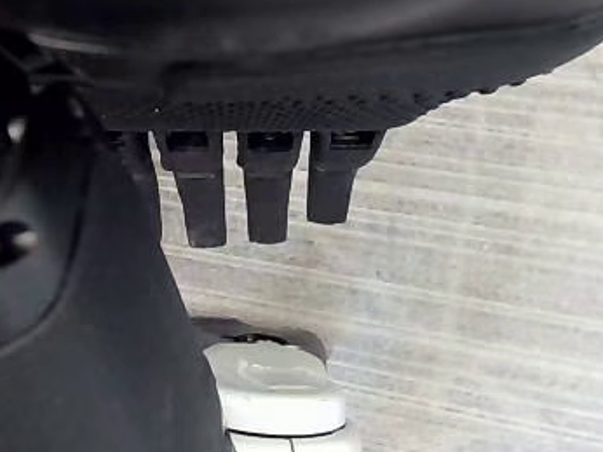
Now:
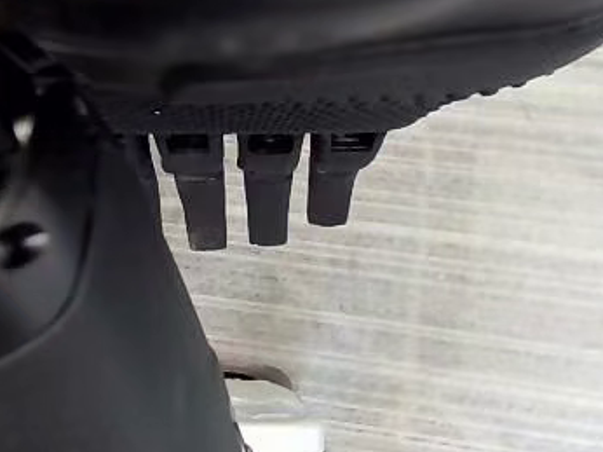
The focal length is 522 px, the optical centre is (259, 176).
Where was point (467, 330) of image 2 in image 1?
[512, 303]
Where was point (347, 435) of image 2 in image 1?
[378, 401]
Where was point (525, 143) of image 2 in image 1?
[588, 107]
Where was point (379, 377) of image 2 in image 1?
[414, 346]
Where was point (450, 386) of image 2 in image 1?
[489, 359]
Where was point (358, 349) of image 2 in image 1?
[394, 317]
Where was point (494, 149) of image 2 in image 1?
[552, 112]
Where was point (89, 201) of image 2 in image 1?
on the gripper
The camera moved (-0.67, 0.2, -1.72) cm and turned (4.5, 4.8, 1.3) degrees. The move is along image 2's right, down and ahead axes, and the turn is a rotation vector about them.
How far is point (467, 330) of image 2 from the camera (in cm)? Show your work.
In image 1: (512, 303)
Lens distortion: small
Corrected for the turn = (512, 303) rotated by (-4.5, -4.8, -1.3) degrees = (468, 337)
Shift in y = 337 - 330 = 7 px, too small to triangulate
Estimated depth ~ 57.9 cm
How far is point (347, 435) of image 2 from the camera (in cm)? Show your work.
In image 1: (378, 401)
Lens distortion: small
Corrected for the turn = (378, 401) rotated by (-4.5, -4.8, -1.3) degrees = (342, 445)
Shift in y = 445 - 435 = 10 px
Pixels from centre = 445 - 176 = 269 px
Depth = (focal length * move down - pixels from centre * move ahead) / shift = (522 * 0.2 - 269 * (-1.72)) / 10 = (104.4 - (-462.68)) / 10 = 567.08 / 10 = 56.7 cm
